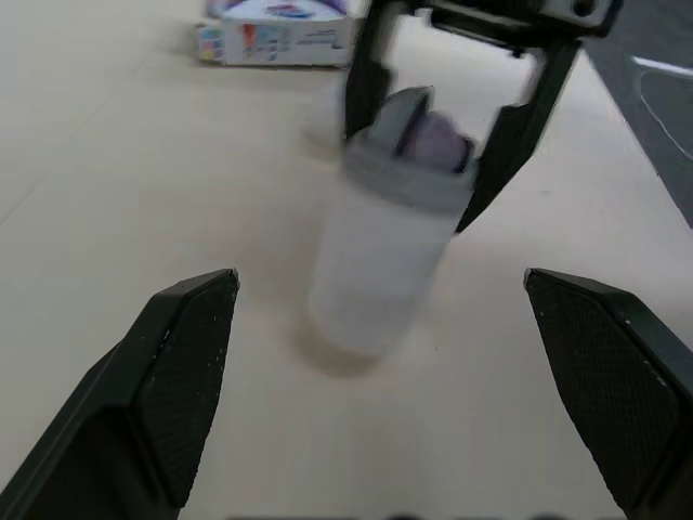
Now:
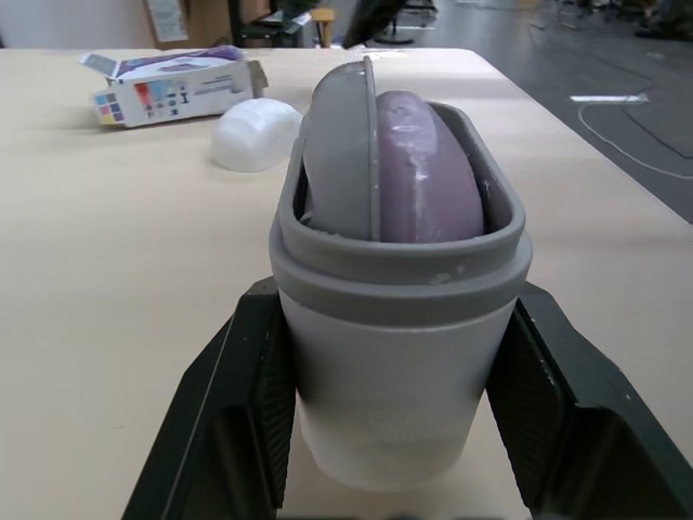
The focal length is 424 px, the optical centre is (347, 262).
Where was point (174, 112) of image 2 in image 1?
[273, 57]
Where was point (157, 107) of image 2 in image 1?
[257, 50]
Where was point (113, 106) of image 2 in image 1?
[216, 43]
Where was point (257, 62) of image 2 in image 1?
[364, 19]
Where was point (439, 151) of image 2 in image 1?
moved
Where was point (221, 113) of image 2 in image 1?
[316, 65]
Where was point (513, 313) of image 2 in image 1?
on the gripper
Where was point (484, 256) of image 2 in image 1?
on the gripper
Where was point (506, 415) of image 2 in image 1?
on the gripper
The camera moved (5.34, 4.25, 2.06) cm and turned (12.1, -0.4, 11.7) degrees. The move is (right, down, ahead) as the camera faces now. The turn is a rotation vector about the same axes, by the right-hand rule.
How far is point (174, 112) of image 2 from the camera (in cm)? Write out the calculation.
Match in image 1: (273, 57)
Lens distortion: small
Without the rotation = (273, 57) rotated by (-12.1, 0.4, -11.7) degrees = (253, 175)
Shift in x = 253 - 174 = 79 px
Pixels from centre = 253 - 347 = -94 px
Depth = (focal length × move right - pixels from centre × move ahead) / shift = (424 × 5.34 - (-94) × 2.06) / 79 = (2264.16 - (-193.64)) / 79 = 2457.8 / 79 = 31.1 cm
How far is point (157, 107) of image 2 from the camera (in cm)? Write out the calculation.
Match in image 1: (257, 50)
Lens distortion: small
Without the rotation = (257, 50) rotated by (-12.1, 0.4, -11.7) degrees = (237, 172)
Shift in x = 237 - 157 = 80 px
Pixels from centre = 237 - 347 = -110 px
Depth = (focal length × move right - pixels from centre × move ahead) / shift = (424 × 5.34 - (-110) × 2.06) / 80 = (2264.16 - (-226.6)) / 80 = 2490.76 / 80 = 31.1 cm
